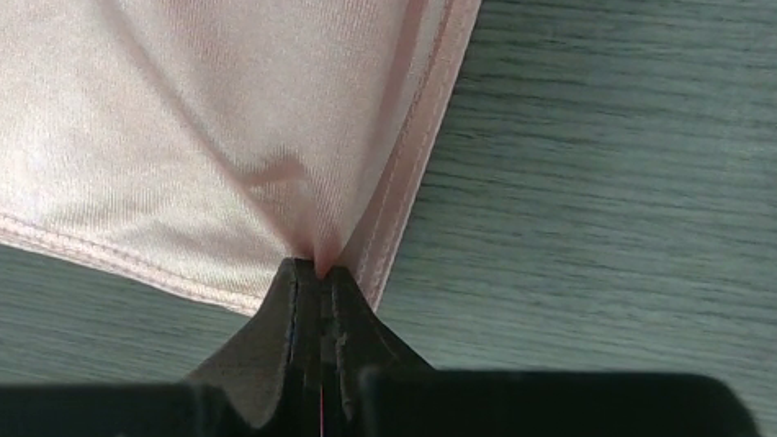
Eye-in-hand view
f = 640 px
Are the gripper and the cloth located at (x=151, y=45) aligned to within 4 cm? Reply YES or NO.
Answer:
NO.
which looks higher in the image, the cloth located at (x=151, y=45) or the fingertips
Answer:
In the image, the cloth located at (x=151, y=45) appears higher than the fingertips.
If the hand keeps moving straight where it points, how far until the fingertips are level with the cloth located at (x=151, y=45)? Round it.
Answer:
Estimated 3 cm.
